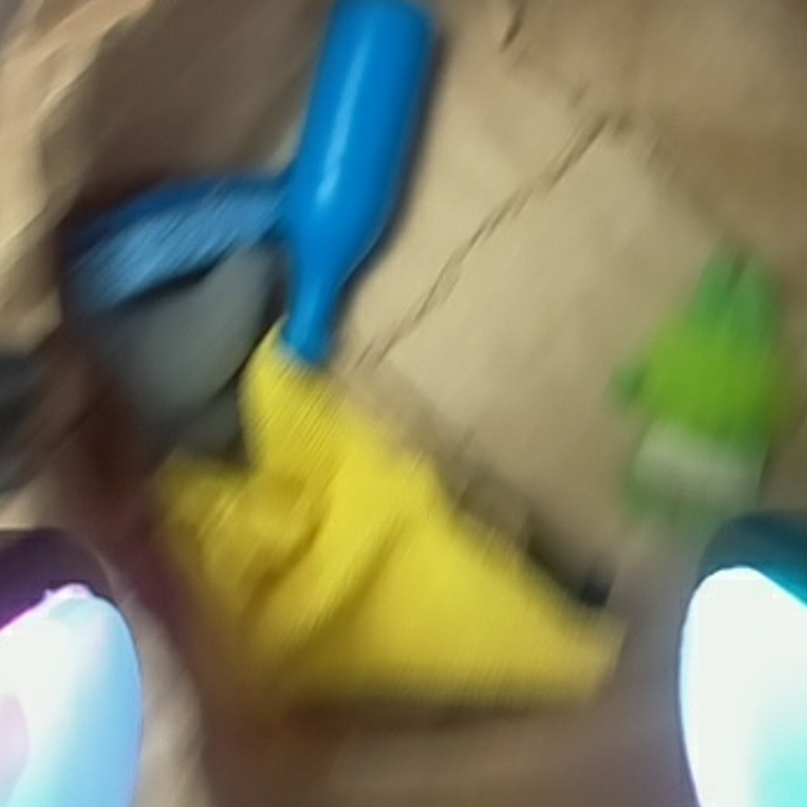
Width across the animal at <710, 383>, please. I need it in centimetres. Maybe 4.1 centimetres.
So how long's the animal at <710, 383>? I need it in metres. It comes to about 0.075 metres.
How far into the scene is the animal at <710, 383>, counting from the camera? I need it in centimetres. Somewhere near 19.9 centimetres.
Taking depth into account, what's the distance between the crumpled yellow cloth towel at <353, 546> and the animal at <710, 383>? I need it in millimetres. Best guess: 108 millimetres.
